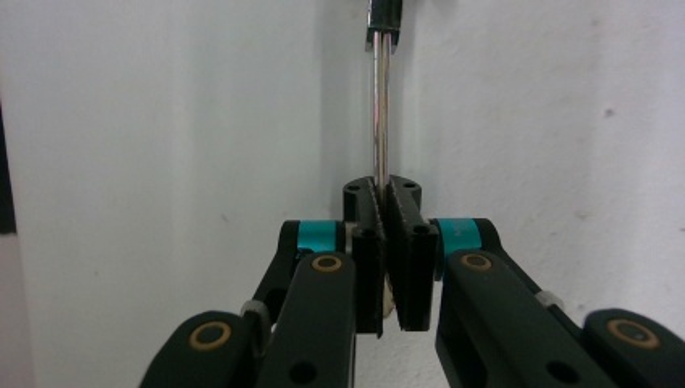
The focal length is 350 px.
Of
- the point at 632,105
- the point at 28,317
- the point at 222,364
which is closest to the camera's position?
the point at 222,364

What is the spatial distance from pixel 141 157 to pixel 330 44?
0.07 metres

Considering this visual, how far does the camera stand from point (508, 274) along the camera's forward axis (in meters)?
0.06

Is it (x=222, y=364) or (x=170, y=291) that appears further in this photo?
(x=170, y=291)

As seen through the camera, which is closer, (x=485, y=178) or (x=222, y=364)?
(x=222, y=364)

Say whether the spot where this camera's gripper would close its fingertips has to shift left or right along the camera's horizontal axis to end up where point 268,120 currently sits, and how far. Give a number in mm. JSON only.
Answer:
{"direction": "left", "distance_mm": 32}

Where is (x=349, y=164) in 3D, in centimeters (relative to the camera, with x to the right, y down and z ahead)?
(0.2, -0.9, 11.2)

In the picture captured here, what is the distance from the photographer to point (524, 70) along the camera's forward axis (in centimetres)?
10.5

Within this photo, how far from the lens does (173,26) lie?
0.11 m

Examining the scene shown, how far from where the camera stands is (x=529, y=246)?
111mm

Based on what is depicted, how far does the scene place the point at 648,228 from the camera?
10.8 centimetres

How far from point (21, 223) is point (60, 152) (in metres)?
0.03

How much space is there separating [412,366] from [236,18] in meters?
0.13

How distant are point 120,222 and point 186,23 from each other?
0.227ft

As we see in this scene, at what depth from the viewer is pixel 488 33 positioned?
0.10 m

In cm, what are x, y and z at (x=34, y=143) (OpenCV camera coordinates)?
(-10.3, -1.7, 11.7)

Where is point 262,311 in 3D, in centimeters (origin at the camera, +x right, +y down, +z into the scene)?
(-1.4, 2.1, 6.1)

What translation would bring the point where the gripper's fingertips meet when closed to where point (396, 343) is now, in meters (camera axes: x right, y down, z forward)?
(0.009, 0.044, 0.005)

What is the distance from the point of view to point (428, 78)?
0.351 ft

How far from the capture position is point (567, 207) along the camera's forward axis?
0.357 ft

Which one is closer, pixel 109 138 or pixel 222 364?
pixel 222 364

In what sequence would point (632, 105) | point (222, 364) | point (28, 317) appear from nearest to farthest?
point (222, 364) → point (632, 105) → point (28, 317)

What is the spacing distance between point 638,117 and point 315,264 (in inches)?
4.25

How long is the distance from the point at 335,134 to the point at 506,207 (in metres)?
0.06

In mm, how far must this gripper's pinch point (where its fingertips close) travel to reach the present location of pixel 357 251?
40

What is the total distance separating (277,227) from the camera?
115 millimetres

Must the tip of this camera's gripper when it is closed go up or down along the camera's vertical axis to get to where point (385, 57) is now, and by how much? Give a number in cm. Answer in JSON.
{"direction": "up", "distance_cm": 4.7}
